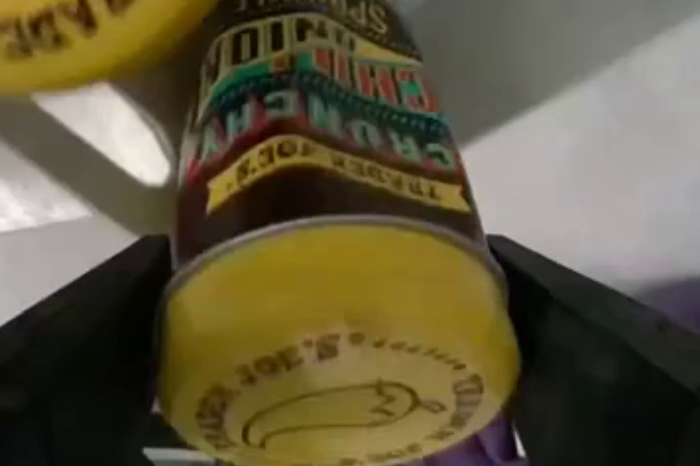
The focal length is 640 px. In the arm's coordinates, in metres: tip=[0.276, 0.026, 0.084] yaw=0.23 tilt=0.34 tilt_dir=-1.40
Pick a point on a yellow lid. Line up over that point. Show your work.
Yellow lid: at (335, 311)
Where the gripper would land: (312, 6)
Error right in the picture ≈ -0.003 m
Error up in the picture ≈ 0.024 m (as if seen from straight overhead; perspective puts the point's pixel below the landing spot)
Picture right, in the arm's axes = (cos(yaw), sin(yaw)) = (cos(0.23), sin(0.23)) = (0.974, 0.228)
Picture up, in the arm's axes = (-sin(yaw), cos(yaw)) = (-0.228, 0.974)
Move = error right × picture right + error up × picture up = -0.003 × (0.974, 0.228) + 0.024 × (-0.228, 0.974) = (-0.008, 0.023) m
Goal = tip + move = (0.276, 0.026) + (-0.008, 0.023) = (0.268, 0.049) m
Distance to move = √((-0.008)² + 0.023²) = 0.024 m
Lined up already (within 0.02 m)? 0.024 ≥ 0.02, so no
